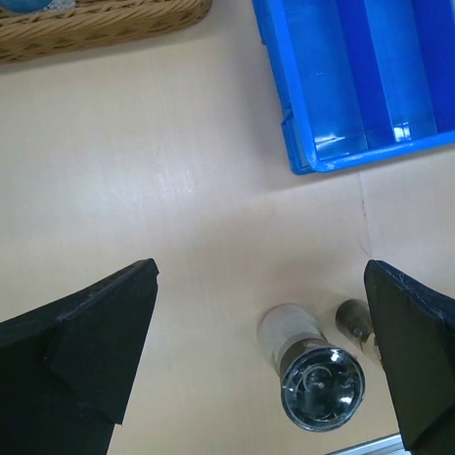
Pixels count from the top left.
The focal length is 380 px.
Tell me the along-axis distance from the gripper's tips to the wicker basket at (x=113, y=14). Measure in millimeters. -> 235 millimeters.
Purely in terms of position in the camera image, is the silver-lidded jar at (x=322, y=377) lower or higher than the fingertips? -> Lower.
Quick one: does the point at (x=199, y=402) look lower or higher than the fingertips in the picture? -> Lower.
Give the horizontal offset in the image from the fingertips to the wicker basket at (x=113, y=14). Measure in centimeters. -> Left: 12.1 centimeters.
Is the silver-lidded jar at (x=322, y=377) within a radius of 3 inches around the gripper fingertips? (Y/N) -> N.
